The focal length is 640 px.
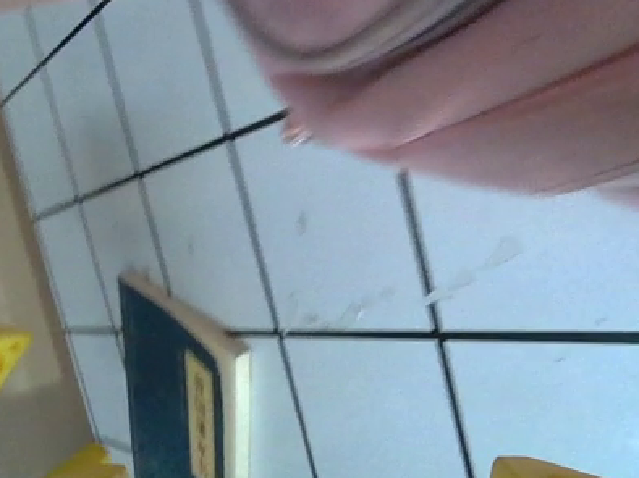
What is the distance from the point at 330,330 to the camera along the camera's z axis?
0.949 ft

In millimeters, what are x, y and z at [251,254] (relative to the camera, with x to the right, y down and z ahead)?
(-34, 8, 319)

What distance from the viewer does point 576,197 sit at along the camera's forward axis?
0.195 meters

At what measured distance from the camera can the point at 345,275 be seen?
274 mm

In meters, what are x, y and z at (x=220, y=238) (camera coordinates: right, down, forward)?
(-0.052, 0.000, 0.337)

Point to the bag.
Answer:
(552,44)

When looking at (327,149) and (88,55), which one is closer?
(327,149)

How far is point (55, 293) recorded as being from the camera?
1.768ft

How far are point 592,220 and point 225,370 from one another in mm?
211

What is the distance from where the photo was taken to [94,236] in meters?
0.453

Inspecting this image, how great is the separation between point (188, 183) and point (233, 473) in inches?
6.66

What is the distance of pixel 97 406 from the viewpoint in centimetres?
53.1

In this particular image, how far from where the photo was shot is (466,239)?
0.740 feet

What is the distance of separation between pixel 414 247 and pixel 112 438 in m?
0.387

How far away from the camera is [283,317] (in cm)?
31.2

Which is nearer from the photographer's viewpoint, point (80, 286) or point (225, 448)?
point (225, 448)

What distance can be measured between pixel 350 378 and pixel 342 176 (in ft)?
0.302

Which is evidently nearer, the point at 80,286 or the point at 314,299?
the point at 314,299
